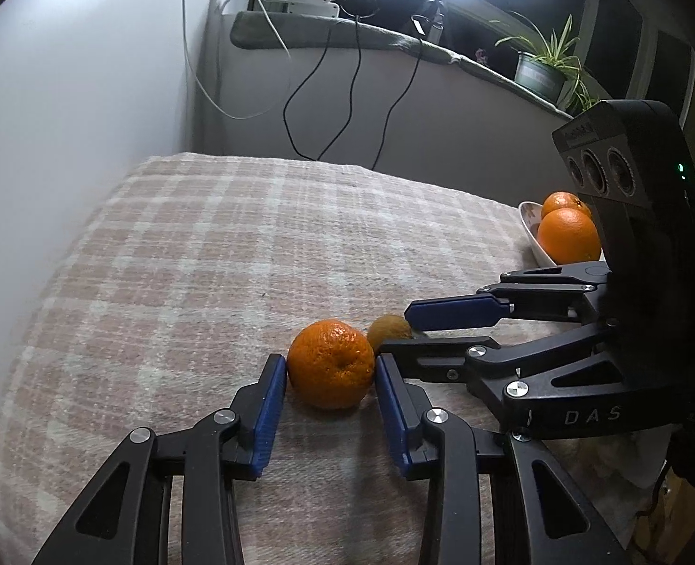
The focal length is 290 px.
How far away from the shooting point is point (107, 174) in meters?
0.20

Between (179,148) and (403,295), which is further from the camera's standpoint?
(179,148)

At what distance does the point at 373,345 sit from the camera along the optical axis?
142 millimetres

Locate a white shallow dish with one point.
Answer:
(531, 231)

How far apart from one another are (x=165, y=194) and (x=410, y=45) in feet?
1.58

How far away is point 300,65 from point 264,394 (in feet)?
1.70

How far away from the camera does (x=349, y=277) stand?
182 millimetres

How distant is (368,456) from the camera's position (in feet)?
0.35

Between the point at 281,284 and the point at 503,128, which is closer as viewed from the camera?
the point at 281,284

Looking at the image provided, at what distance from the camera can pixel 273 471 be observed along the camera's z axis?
9.5 cm

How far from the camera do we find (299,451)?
103 millimetres

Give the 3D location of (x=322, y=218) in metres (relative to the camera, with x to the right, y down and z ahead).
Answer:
(-0.019, -0.049, 0.219)

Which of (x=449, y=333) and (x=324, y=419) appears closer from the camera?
(x=324, y=419)

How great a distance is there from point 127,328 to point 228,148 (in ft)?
1.61

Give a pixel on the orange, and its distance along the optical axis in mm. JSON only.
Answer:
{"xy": [330, 364], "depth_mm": 110}

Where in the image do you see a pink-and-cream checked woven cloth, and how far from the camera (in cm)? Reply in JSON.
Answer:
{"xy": [204, 276], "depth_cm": 15.5}

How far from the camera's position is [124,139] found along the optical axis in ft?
0.71

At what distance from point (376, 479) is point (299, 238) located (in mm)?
155

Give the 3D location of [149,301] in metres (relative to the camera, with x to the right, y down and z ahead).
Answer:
(-0.109, 0.010, 0.133)

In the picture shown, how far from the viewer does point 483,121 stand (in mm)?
510
